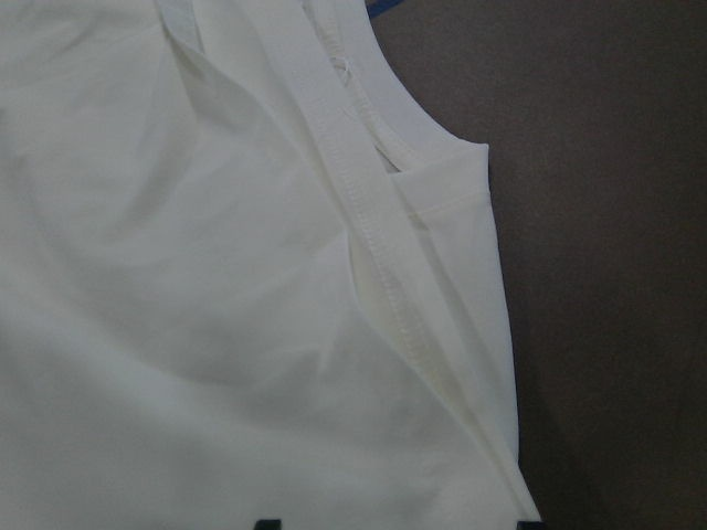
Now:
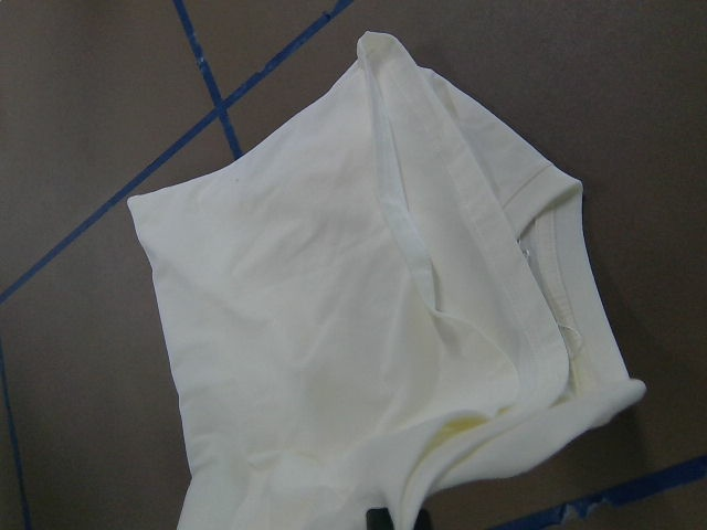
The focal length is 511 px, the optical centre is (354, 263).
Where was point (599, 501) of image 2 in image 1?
out of view
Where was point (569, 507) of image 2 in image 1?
out of view
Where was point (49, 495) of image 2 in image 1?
out of view
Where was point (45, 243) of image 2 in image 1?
out of view
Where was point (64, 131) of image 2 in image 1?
out of view
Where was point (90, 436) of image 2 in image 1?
out of view
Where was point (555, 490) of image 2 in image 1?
out of view
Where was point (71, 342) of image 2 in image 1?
out of view
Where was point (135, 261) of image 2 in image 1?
out of view
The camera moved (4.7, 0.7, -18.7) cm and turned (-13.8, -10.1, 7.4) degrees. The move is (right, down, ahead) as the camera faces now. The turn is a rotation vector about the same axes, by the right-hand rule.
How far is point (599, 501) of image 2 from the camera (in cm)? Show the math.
Match in image 1: out of view, so can't triangulate
Depth by eye ≈ 28.7 cm
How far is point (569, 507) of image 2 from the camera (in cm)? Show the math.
Match in image 1: out of view, so can't triangulate
Depth by eye ≈ 29.3 cm
